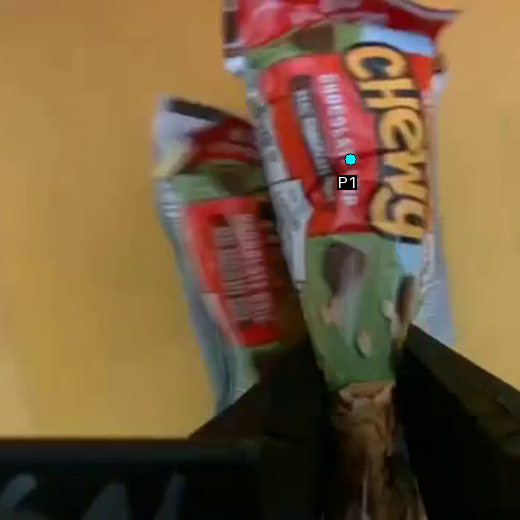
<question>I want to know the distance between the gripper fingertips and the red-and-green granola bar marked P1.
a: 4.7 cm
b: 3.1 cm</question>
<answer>a</answer>
